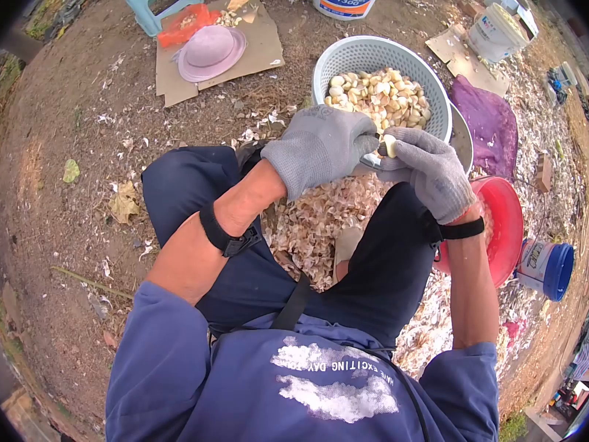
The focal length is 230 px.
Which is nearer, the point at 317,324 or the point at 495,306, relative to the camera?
the point at 495,306

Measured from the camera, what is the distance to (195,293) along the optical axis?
266 mm

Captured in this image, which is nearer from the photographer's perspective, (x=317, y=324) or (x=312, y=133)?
(x=312, y=133)

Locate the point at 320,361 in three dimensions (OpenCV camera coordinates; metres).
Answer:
(0.032, 0.178, 0.248)

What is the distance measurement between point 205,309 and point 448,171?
0.410 m

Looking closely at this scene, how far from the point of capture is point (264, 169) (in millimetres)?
238

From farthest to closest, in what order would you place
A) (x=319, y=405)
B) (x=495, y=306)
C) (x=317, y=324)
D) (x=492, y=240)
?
(x=492, y=240) > (x=317, y=324) > (x=495, y=306) > (x=319, y=405)

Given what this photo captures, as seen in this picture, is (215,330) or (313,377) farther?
(215,330)

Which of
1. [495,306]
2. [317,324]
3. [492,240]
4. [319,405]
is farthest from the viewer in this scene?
[492,240]

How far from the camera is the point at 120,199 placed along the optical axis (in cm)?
74.5

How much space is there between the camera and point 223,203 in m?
0.243

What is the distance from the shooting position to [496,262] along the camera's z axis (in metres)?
0.485

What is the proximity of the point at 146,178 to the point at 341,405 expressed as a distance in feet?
1.271

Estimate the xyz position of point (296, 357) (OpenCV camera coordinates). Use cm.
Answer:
(0.3, 17.8, 25.8)

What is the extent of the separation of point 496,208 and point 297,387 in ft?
2.495

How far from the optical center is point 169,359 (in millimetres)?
175

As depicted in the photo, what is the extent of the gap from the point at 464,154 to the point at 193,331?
1052 millimetres

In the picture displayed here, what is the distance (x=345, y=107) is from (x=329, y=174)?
0.276 meters

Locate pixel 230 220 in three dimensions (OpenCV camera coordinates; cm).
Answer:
(-7.1, -0.1, 24.3)

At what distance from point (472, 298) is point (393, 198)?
0.787 feet

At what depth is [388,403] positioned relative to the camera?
17.0 cm

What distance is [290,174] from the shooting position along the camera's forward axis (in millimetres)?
225

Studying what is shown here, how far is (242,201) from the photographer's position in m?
0.237
